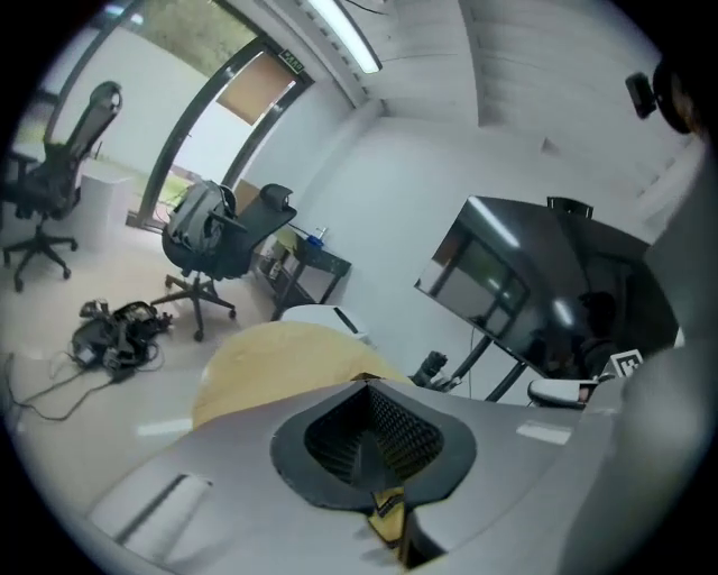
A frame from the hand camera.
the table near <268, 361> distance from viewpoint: 27.2 cm
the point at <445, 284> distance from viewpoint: 79.4 cm
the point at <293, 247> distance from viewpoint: 120.3 cm
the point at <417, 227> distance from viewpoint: 115.8 cm
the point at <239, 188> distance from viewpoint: 133.0 cm
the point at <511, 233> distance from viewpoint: 59.9 cm
